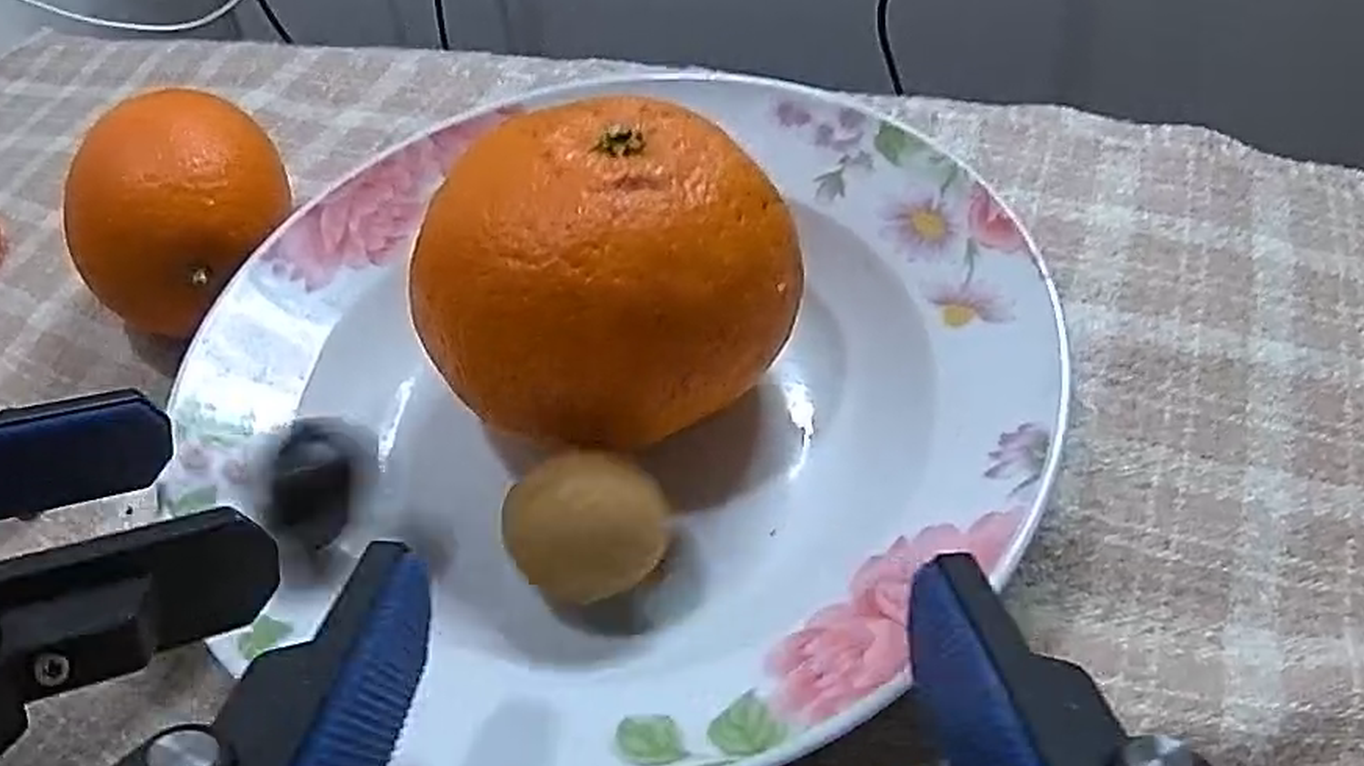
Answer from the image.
Operator: Which of the small brown fruit at (588, 522) or the large orange at (606, 269) would leave less free room in a box after being packed?
(A) the large orange
(B) the small brown fruit
Robot: (A)
Operator: To fill a windowsill from end to end, which would you need a greater number of, the large orange at (606, 269) or the small brown fruit at (588, 522)?
(A) the small brown fruit
(B) the large orange
Robot: (A)
